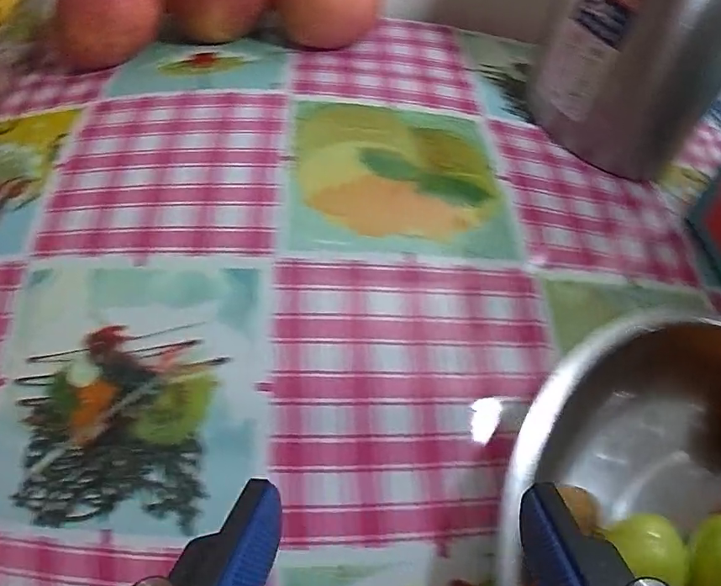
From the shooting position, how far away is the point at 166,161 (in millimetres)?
256

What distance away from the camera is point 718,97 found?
0.26m

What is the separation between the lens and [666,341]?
8.09 inches

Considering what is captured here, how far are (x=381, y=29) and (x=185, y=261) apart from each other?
0.26m

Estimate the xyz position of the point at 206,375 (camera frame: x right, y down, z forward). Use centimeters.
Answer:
(-6.1, 3.2, 19.7)

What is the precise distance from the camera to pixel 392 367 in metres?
0.21

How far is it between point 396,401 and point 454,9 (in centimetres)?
33.7

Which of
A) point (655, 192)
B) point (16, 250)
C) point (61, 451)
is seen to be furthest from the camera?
point (655, 192)

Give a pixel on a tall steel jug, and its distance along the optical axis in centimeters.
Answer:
(665, 14), 22.0 centimeters

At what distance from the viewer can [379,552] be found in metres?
0.17

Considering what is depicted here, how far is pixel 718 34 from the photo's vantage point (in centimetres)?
21.8

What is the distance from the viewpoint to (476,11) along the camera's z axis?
0.38 m

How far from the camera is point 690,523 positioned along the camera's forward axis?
0.601 ft

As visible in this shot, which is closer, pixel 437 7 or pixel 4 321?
pixel 4 321

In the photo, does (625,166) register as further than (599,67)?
Yes

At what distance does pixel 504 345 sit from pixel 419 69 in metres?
0.22

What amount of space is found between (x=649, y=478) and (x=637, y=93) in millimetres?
220

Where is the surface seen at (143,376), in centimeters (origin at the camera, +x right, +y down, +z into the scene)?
(-8.8, 3.1, 19.3)
